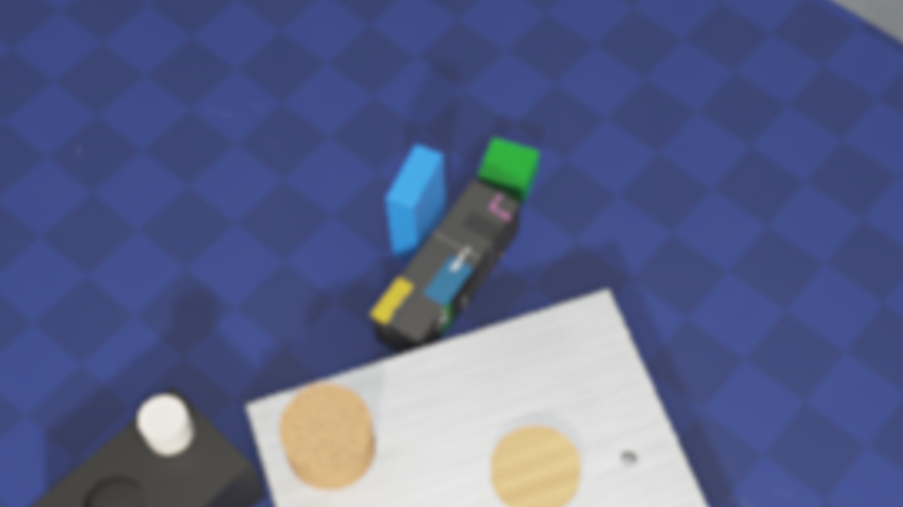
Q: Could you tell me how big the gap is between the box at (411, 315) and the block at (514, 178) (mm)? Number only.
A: 11
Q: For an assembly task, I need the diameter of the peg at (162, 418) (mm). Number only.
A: 19
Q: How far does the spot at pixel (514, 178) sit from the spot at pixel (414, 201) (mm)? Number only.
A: 71
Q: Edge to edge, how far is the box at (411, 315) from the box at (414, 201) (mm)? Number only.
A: 6
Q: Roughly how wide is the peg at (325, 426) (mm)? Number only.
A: 39
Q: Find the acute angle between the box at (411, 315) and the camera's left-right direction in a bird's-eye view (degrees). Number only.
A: 57
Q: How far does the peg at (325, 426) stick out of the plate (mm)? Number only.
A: 24
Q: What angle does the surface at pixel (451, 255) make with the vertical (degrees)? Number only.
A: 89
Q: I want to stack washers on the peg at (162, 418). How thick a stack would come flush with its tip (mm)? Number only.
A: 15
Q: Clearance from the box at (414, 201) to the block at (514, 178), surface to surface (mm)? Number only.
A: 21
